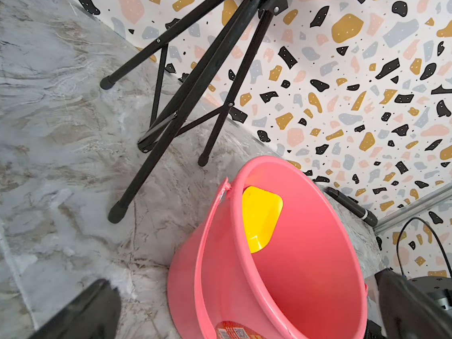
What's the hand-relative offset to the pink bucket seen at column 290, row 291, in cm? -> right: 5.8 cm / down: 27.1 cm / forward: 18.9 cm
